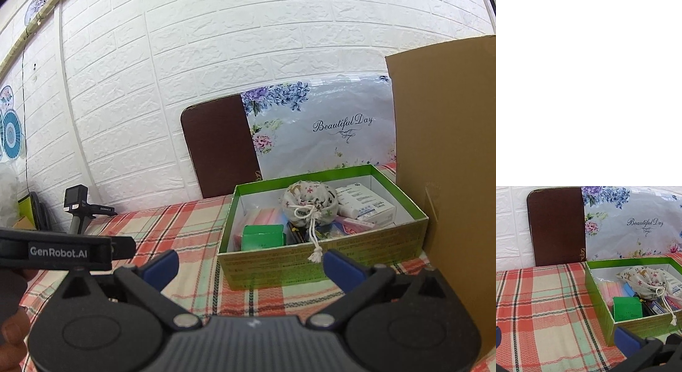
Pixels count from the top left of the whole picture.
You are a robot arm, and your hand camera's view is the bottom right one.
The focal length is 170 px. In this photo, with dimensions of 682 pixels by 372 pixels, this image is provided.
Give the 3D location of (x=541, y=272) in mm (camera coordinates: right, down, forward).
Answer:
(-146, -20, 520)

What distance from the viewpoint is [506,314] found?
0.354 metres

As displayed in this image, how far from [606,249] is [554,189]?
0.878 ft

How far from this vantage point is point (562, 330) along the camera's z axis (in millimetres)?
330

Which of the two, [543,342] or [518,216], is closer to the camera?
[543,342]

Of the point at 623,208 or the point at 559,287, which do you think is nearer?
the point at 559,287

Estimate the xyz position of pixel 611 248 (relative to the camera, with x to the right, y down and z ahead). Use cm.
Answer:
(8.1, -10.7, 60.7)

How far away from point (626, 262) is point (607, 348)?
0.799ft

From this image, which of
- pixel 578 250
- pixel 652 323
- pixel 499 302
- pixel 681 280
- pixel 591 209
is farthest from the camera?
pixel 578 250

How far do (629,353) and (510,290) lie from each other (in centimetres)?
40.3

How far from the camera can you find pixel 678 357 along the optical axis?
7.3 cm

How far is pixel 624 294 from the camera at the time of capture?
382 millimetres

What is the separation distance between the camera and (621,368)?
0.220 ft

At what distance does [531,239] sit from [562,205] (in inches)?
5.84

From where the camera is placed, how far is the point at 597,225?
545 millimetres

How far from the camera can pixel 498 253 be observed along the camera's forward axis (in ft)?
1.668

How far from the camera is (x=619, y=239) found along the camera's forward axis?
0.596 metres
